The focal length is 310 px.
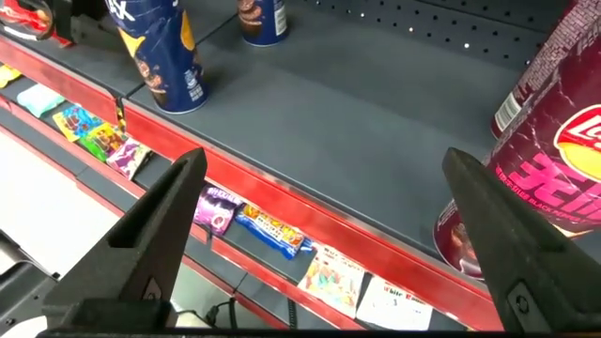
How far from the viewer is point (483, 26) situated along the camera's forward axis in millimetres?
382

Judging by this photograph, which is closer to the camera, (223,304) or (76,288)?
(76,288)

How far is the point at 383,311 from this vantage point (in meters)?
0.60

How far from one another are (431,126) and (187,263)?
1.02 meters

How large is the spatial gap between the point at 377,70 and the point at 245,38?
0.19 meters

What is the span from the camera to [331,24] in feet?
1.51

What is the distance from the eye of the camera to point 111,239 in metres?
0.08

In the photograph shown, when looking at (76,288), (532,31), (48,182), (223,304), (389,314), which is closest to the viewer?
(76,288)

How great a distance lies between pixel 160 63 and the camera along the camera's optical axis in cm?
29.9

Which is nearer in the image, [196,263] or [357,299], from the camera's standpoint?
[357,299]

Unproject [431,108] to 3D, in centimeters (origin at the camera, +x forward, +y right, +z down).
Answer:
(35.5, 15.3, -7.3)

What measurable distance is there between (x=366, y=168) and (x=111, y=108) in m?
0.33

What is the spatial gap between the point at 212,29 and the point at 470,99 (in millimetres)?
372

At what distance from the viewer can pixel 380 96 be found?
0.37 m

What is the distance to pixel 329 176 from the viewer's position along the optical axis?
302mm

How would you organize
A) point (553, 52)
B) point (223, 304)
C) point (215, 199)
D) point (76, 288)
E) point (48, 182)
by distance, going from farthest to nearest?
point (48, 182), point (223, 304), point (215, 199), point (553, 52), point (76, 288)

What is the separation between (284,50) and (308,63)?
4.5cm

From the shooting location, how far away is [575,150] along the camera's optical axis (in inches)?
5.54

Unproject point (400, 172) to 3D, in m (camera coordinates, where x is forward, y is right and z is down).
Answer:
(0.304, 0.100, 0.001)

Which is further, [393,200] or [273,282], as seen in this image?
[273,282]

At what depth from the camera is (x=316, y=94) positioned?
0.37m

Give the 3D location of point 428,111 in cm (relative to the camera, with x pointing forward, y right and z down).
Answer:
(35.2, 14.9, -7.0)

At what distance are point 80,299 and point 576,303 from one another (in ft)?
0.34
